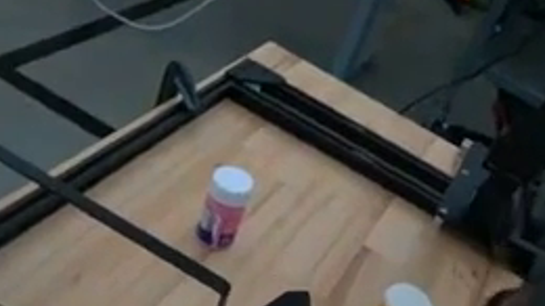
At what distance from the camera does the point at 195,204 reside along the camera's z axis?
721 mm

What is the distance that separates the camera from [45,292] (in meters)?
0.586

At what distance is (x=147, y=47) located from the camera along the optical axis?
257.1 cm

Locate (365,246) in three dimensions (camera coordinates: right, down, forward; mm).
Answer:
(105, 104, 745)

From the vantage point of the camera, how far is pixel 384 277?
2.338ft

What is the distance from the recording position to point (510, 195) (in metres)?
0.771

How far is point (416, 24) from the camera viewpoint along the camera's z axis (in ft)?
11.464

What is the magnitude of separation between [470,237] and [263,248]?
276 millimetres

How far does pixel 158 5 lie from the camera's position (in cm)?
282.5

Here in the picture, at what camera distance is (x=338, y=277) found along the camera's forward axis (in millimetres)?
693

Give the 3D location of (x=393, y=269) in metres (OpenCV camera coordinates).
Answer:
(0.132, 0.127, 0.725)

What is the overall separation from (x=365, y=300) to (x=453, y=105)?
2.265m

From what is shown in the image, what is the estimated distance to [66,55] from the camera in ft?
7.797

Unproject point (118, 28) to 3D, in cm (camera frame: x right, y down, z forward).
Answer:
(-52.8, -43.6, 260.3)

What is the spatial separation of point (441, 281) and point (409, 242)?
0.063 meters

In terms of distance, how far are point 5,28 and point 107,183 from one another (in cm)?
188.2
